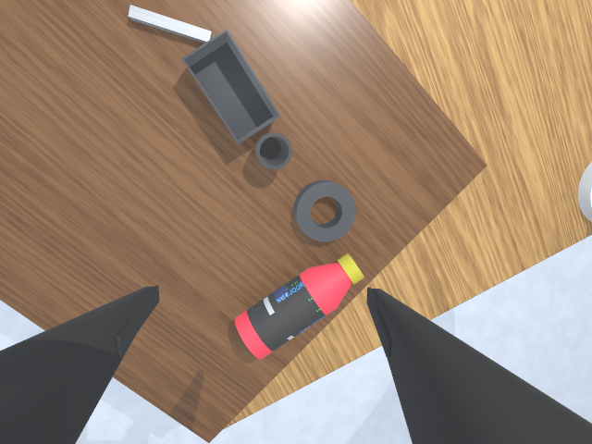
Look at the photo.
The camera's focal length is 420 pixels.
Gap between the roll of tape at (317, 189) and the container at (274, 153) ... 37 mm
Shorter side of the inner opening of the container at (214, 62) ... 41 mm
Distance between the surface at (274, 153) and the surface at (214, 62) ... 99 mm
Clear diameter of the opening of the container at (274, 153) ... 26 mm
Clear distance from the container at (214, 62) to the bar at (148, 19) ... 4 mm
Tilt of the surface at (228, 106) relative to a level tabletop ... 0°
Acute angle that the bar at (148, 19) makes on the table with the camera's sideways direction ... 16°
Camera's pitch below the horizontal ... 74°
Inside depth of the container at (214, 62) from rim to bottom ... 45 mm
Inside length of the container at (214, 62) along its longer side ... 78 mm
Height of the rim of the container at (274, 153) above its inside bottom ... 44 mm
